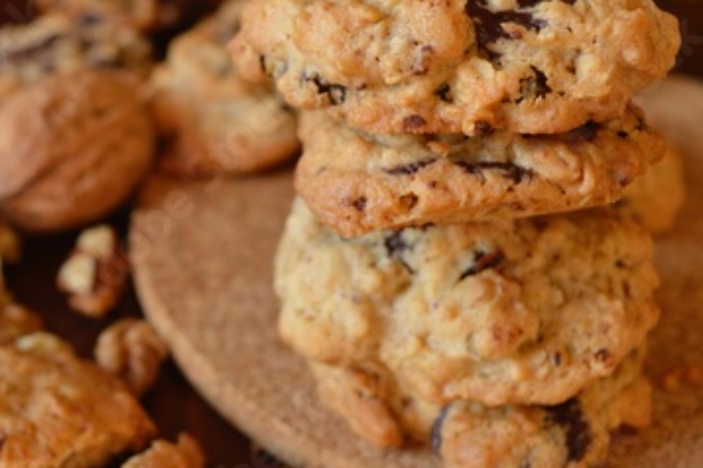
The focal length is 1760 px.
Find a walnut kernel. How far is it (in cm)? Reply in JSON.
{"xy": [95, 272], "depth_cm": 35.5}
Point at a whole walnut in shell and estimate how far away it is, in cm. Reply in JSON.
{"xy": [65, 150], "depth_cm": 35.9}
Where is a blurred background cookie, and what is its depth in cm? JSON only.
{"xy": [28, 61], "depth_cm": 39.4}
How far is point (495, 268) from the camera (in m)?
0.30
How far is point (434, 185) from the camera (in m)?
0.28
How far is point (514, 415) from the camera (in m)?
0.30
